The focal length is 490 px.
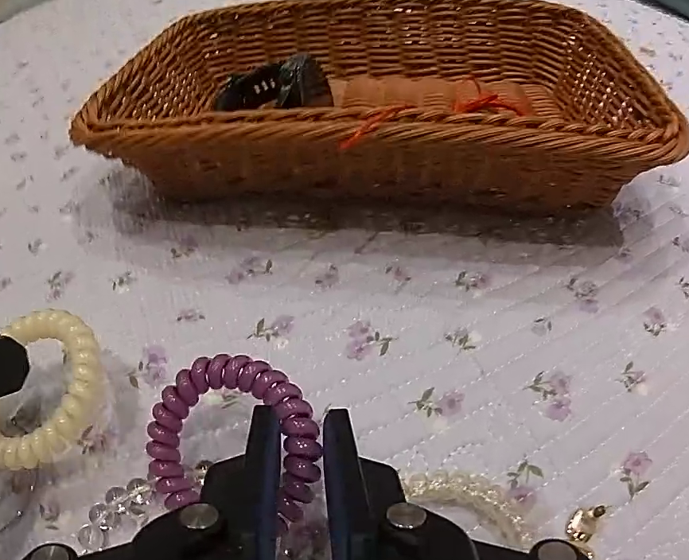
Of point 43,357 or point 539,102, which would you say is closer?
point 43,357

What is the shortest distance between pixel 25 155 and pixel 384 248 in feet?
0.874

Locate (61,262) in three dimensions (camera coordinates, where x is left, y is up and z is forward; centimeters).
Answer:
(13.5, 0.9, 20.7)

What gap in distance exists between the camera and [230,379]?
134 mm

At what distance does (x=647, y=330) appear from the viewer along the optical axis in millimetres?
169

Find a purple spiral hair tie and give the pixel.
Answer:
[184, 404]

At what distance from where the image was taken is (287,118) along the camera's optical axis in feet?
0.585

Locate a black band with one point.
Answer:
(270,86)

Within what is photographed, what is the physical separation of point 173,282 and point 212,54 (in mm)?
203

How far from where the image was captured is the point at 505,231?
0.216 metres

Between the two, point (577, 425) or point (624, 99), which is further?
point (624, 99)

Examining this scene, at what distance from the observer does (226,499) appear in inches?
3.23

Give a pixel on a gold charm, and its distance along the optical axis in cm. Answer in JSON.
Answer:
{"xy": [586, 518], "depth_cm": 12.1}

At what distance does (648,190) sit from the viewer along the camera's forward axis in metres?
0.234

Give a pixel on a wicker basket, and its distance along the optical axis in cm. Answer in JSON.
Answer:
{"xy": [382, 166], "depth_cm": 20.0}

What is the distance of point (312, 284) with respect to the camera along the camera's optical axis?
19.9 cm

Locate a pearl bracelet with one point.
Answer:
(469, 494)

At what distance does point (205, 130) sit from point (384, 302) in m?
0.097

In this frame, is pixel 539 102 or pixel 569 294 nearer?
pixel 569 294

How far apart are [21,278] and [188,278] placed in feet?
0.291

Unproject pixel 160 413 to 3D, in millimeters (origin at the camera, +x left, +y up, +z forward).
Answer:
(52, -38, 129)

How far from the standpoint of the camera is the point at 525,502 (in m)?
0.128
